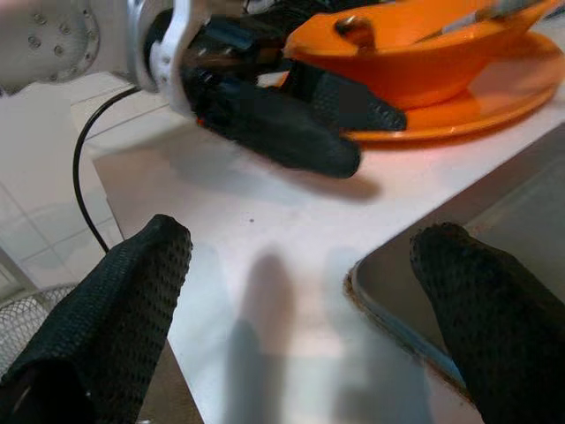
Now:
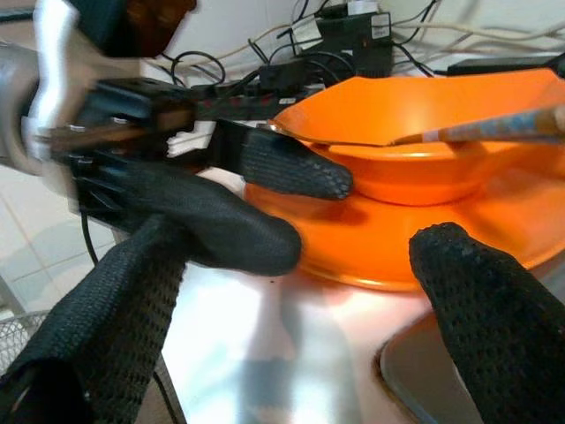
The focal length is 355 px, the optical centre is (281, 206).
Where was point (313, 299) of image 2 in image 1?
[289, 231]
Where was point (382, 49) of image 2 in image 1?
out of view
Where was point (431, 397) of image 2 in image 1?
[399, 305]
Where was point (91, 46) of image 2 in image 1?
out of view
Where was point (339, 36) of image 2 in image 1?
out of view
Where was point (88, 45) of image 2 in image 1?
out of view
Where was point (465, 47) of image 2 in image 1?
out of view
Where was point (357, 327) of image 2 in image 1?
[332, 251]
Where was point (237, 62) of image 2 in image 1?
hidden
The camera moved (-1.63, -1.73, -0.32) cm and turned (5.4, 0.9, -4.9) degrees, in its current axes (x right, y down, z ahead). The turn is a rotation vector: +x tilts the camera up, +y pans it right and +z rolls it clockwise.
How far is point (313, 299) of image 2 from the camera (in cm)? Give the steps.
In image 1: (289, 231)
Lens distortion: small
Corrected for the turn = (289, 231) rotated by (-5.4, -0.9, 4.9) degrees = (280, 265)
Shift in y = 265 − 299 = -34 px
Pixels from centre = 265 − 206 = 59 px
Depth = (focal length × move down − pixels from centre × move ahead) / shift = (355 × (-1.73) − 59 × (-0.32)) / (-34) = (-614.15 − (-18.88)) / (-34) = -595.27 / (-34) = 17.5 cm
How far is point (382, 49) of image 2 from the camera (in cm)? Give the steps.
In image 1: out of view, so can't triangulate
Estimated depth ≈ 61.0 cm
